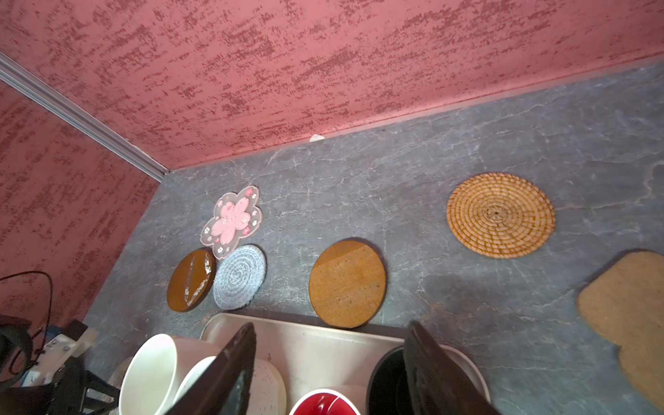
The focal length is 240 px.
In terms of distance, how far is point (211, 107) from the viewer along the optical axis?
515mm

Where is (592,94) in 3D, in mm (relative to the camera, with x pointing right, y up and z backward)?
(345, 140, -319)

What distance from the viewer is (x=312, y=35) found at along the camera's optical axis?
361 mm

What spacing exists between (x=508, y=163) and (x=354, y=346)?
0.982 feet

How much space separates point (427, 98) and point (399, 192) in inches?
7.38

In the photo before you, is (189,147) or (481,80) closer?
(481,80)

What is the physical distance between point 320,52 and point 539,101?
1.089ft

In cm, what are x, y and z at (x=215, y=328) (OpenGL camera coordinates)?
(-18.7, -18.2, -38.0)

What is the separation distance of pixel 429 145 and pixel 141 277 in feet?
2.129

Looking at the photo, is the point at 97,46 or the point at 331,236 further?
the point at 97,46

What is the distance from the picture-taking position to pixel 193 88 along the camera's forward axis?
0.477m

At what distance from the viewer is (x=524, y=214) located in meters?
0.280

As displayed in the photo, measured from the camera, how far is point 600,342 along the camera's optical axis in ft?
0.712

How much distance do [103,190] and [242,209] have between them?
0.465 meters

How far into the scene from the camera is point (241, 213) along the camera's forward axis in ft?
1.603

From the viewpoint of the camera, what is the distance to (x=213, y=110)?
20.56 inches

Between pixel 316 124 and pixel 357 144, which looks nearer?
pixel 357 144

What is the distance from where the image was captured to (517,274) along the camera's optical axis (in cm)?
26.2

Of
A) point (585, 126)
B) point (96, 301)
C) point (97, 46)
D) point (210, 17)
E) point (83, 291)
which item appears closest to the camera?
point (585, 126)

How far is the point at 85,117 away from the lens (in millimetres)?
588

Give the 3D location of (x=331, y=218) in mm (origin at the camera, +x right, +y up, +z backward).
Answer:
(-2, -16, -397)

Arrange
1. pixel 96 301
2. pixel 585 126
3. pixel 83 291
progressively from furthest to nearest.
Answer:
pixel 83 291 → pixel 96 301 → pixel 585 126

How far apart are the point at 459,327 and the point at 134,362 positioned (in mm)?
379
